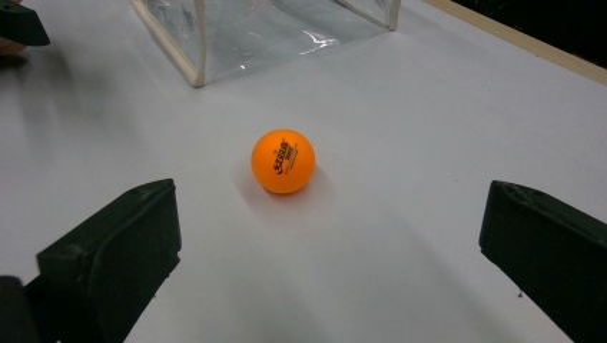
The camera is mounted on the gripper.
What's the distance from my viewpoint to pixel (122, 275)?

about 61mm

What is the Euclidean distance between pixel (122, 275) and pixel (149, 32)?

about 343mm

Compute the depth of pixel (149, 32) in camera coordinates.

about 330mm

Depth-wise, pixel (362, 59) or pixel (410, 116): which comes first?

pixel (410, 116)

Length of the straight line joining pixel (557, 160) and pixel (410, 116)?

about 116mm

